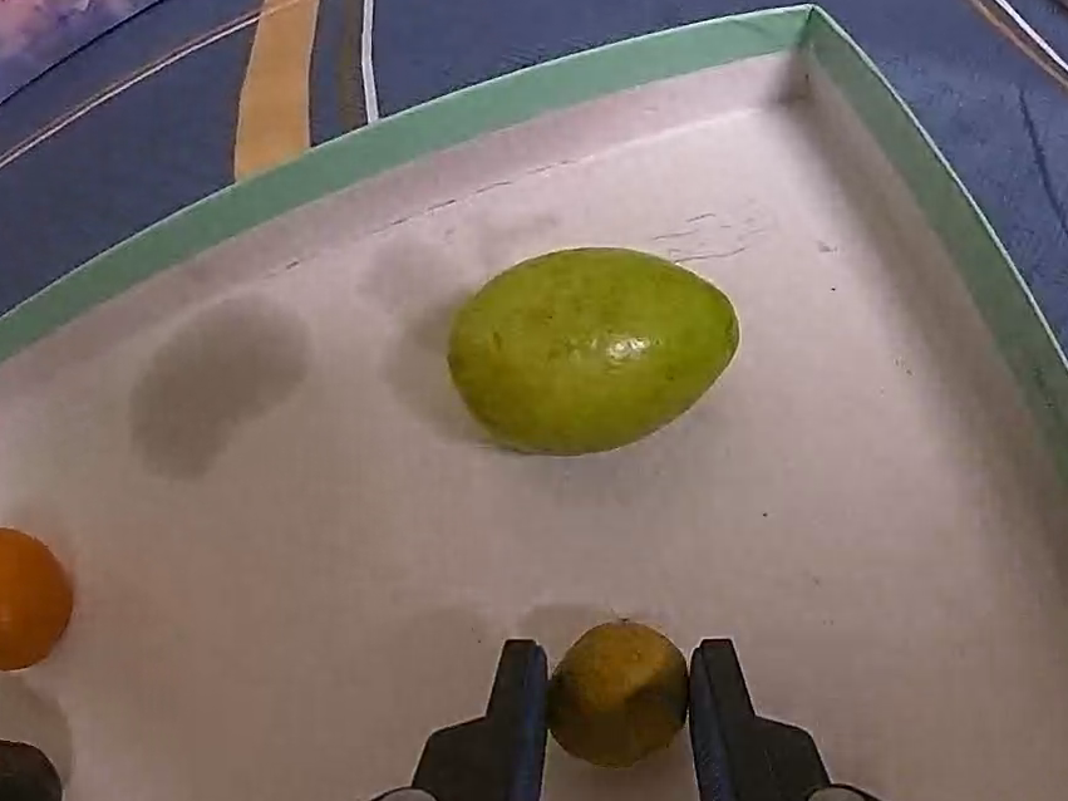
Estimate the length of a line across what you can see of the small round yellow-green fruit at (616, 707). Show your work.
Actual span ≈ 2.6 cm
Opposite edges: (614, 769), (621, 619)
Span in pixels = √((621 − 614)² + (769 − 619)²) = 150 px
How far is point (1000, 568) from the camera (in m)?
0.138
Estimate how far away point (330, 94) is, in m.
0.204
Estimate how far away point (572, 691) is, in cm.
12.3
